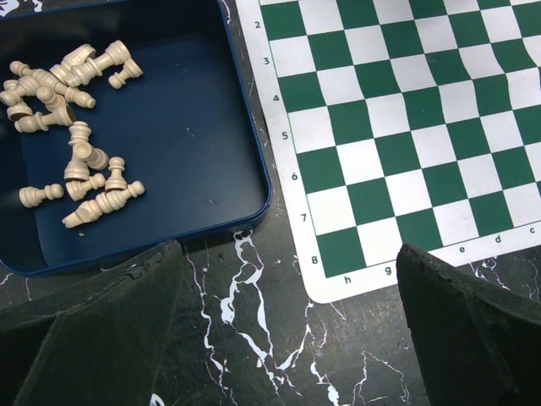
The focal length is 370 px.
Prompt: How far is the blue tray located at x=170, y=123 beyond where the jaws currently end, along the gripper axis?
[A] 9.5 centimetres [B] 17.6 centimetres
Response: B

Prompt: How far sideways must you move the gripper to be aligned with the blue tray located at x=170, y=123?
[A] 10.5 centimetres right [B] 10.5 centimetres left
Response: B

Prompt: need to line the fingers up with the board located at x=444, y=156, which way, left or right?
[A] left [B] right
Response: B

